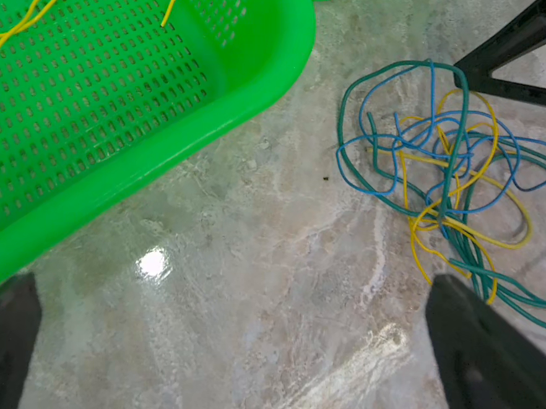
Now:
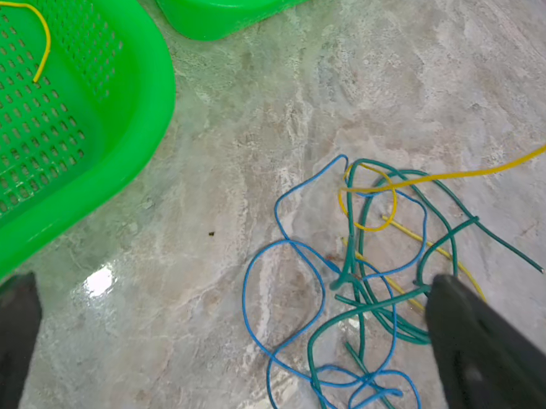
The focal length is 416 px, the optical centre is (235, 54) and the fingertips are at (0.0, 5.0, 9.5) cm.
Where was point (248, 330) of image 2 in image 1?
[364, 272]
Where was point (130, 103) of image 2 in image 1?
[264, 38]
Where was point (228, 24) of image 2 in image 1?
out of view
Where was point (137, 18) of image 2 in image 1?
out of view
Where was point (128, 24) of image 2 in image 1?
out of view
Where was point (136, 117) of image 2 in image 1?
[278, 47]
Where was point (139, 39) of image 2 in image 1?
out of view
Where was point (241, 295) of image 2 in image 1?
[356, 238]
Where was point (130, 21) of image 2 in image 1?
out of view
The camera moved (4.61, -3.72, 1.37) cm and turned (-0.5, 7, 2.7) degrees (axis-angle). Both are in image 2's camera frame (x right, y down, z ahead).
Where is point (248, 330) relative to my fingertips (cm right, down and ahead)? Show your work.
In image 1: (364, 272)
Lens distortion: small
Corrected for the turn = (364, 272) rotated by (0.5, -7, -2.7) degrees = (319, 256)
Parallax in y = 256 − 330 = -74 px
Pixels from centre = 256 − 54 = 202 px
Depth = (focal length × move down − pixels from centre × move ahead) ÷ parallax = (416 × (-3.72) − 202 × 1.37) ÷ (-74) = (-1547.52 − 276.74) ÷ (-74) = -1824.26 ÷ (-74) = 24.7 cm
Right of the camera ≈ 0.7 cm
Down from the camera ≈ 15.3 cm
From the fingertips = (right, down, depth) − fingertips = (0.7, 15.3, 24.7) − (0.0, 5.0, 9.5) = (0.7, 10.3, 15.2) cm
Between the fingers? no
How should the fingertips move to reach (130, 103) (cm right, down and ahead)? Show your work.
In image 1: (264, 38)
Lens distortion: small
Corrected for the turn = (264, 38) rotated by (0.5, -7, -2.7) degrees = (212, 34)
Parallax in x = 212 − 130 = 82 px
Pixels from centre = 212 − 235 = -23 px
Depth = (focal length × move right − pixels from centre × move ahead) ÷ parallax = (416 × 4.61 − (-23) × 1.37) ÷ 82 = (1917.76 − (-31.51)) ÷ 82 = 1949.27 ÷ 82 = 23.8 cm
Right of the camera ≈ -6.0 cm
Down from the camera ≈ 2.6 cm
From the fingertips = (right, down, depth) − fingertips = (-6.0, 2.6, 23.8) − (0.0, 5.0, 9.5) = (-6.0, -2.4, 14.3) cm
Between the fingers? no
